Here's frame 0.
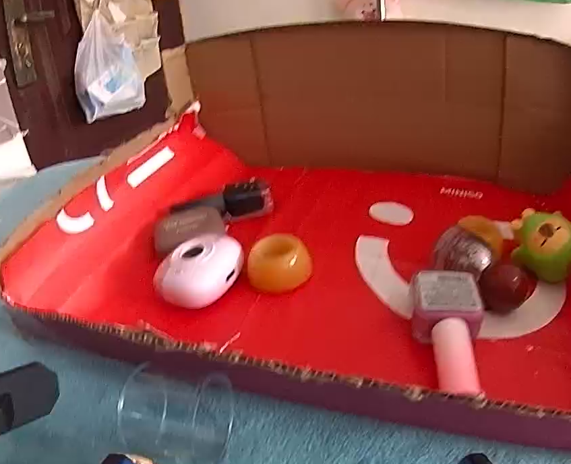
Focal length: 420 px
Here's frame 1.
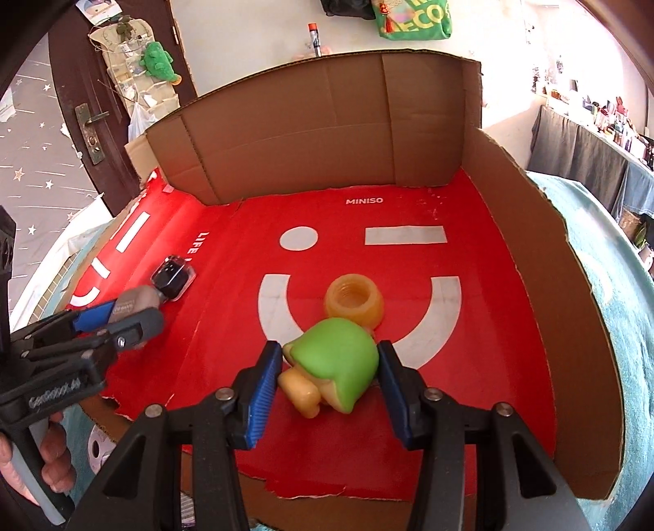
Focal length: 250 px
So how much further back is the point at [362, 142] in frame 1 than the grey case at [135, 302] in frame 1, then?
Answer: around 0.067 metres
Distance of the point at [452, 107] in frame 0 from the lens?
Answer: around 0.315 metres
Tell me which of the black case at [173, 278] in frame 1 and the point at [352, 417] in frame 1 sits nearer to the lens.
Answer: the point at [352, 417] in frame 1
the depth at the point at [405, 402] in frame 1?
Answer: around 0.073 metres
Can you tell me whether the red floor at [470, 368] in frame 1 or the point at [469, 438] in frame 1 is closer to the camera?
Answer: the point at [469, 438] in frame 1
